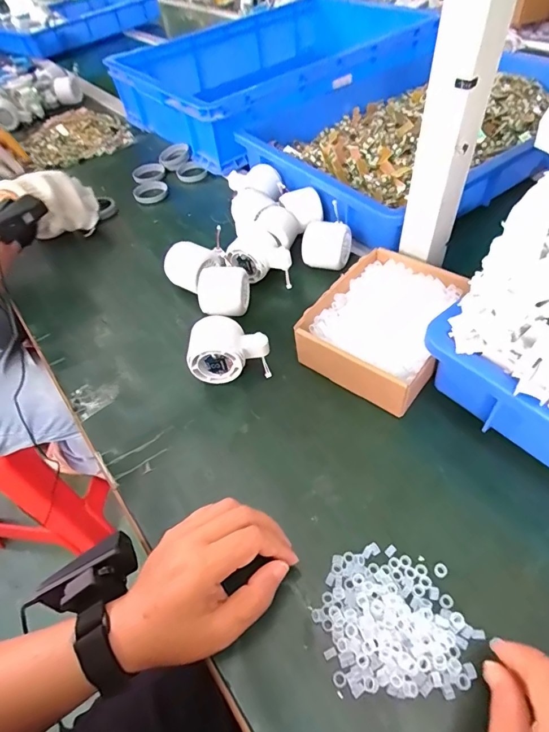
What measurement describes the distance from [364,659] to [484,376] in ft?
0.752

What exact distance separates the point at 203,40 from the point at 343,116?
18.11 inches

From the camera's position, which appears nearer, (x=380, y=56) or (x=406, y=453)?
(x=406, y=453)

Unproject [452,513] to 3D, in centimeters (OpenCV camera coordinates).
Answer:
(14.9, 12.4, 35.5)

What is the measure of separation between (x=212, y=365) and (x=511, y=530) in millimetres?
307

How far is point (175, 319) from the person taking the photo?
53.0 centimetres

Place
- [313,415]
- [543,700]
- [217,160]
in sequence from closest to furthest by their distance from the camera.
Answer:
[543,700]
[313,415]
[217,160]

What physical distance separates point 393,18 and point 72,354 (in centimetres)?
122.0

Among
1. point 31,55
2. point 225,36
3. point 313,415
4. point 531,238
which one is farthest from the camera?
point 31,55

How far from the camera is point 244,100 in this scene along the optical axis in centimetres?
69.3

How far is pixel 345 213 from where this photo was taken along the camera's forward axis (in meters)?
0.566

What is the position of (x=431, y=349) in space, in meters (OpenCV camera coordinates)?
(0.138, -0.015, 0.371)

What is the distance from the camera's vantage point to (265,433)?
423 millimetres

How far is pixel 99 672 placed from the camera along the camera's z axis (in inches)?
11.15

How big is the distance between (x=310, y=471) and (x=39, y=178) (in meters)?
0.565

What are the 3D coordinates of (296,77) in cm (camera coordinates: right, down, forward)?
(3.8, -50.5, 73.8)

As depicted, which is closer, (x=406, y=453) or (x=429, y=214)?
(x=406, y=453)

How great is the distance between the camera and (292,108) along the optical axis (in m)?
0.757

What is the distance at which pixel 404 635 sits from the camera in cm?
29.4

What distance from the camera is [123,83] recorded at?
85.0 centimetres

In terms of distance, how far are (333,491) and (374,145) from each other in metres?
0.588

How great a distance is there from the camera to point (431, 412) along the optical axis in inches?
16.44

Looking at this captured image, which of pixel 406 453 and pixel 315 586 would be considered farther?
pixel 406 453
